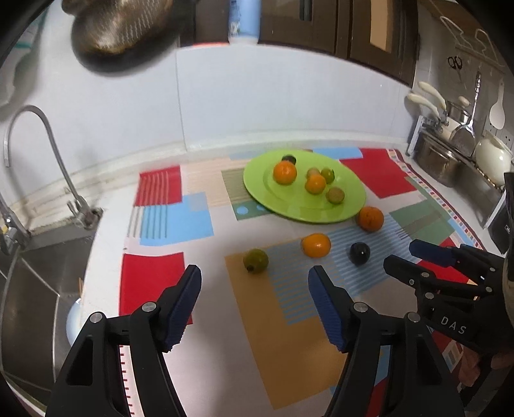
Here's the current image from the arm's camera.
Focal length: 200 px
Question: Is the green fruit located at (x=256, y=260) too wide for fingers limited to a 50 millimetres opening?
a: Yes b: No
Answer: b

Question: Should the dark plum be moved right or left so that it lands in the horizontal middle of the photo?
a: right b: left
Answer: b

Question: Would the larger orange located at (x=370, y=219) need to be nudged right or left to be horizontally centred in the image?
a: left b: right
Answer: a

